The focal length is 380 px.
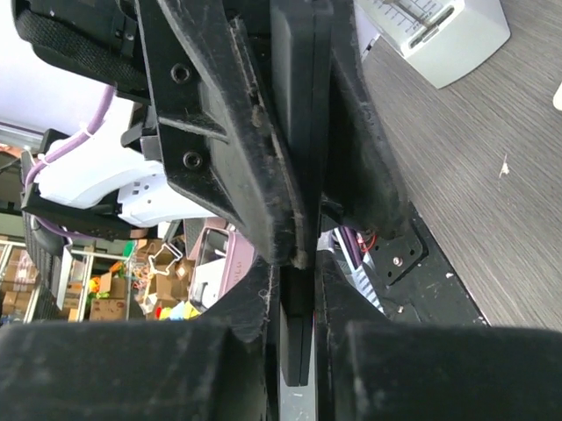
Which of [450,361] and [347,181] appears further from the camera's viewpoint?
[347,181]

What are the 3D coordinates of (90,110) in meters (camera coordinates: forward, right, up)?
(0.621, -0.299, 0.158)

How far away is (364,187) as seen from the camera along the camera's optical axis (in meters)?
0.113

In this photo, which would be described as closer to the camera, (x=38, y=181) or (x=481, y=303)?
(x=481, y=303)

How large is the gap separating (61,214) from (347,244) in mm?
344

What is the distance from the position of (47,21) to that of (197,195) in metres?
0.119

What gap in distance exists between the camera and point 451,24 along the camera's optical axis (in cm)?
35.6

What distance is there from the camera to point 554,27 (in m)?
0.324

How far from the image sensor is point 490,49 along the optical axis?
372mm

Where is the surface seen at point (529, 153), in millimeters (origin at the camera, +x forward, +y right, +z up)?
(322, 222, 51)

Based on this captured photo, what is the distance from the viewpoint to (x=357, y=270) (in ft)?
1.612

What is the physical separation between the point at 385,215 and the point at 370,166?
0.59 inches

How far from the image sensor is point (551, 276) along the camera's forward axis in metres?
0.287

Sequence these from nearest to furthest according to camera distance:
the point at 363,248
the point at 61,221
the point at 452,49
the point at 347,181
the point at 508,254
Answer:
the point at 347,181
the point at 508,254
the point at 452,49
the point at 61,221
the point at 363,248

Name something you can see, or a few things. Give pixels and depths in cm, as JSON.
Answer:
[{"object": "strip", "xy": [296, 346], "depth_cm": 12.3}, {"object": "white box", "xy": [435, 35], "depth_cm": 37.0}]

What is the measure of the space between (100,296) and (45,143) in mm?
3899

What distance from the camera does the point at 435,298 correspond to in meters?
0.377

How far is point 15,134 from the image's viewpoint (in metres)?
0.625
